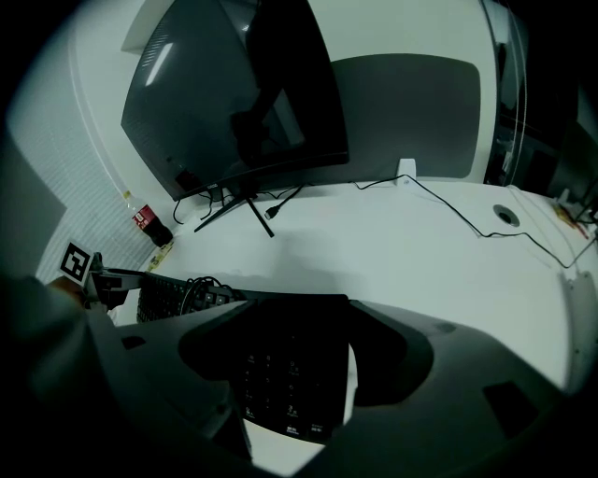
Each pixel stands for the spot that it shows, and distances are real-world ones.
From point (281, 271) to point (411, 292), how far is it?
0.17m

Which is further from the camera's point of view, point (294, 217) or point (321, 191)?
point (321, 191)

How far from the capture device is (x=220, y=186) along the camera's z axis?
29.7cm

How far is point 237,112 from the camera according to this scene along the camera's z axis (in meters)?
0.16

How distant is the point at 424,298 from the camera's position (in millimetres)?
119

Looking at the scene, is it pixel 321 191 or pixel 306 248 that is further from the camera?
pixel 321 191

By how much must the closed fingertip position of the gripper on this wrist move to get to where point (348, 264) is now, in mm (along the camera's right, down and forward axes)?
(71, -14, 74)

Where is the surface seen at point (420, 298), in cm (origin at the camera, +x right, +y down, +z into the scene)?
(13.1, 6.9, 12.1)

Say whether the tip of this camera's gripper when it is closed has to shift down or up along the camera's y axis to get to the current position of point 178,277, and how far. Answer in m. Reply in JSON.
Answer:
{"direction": "down", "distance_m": 0.046}

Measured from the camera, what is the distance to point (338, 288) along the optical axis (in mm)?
161

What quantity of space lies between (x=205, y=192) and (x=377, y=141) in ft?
1.98

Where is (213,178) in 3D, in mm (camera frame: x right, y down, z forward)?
(-199, -131, 285)

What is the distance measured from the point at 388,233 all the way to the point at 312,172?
0.767ft

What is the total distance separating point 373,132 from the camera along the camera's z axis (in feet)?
0.71

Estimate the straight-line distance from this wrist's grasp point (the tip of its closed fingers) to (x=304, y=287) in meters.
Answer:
0.07

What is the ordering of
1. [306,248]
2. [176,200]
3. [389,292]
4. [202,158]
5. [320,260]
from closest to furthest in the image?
[389,292]
[320,260]
[306,248]
[202,158]
[176,200]

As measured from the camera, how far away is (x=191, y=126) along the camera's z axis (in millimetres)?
185

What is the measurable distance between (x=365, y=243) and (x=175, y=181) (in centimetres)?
53.4

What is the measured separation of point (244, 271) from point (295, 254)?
9.2 centimetres

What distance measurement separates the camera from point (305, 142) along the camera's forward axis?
0.573ft

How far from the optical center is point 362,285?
0.510 feet

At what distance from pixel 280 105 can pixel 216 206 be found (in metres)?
0.47

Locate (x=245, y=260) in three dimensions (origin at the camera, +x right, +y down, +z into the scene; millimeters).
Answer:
(-99, 44, 244)

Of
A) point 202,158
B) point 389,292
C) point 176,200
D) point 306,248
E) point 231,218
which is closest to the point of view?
point 389,292

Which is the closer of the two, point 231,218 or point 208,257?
point 208,257

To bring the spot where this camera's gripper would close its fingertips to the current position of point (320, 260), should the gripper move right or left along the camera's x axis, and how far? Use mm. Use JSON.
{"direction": "right", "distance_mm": 35}

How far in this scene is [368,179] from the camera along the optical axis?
0.30 metres
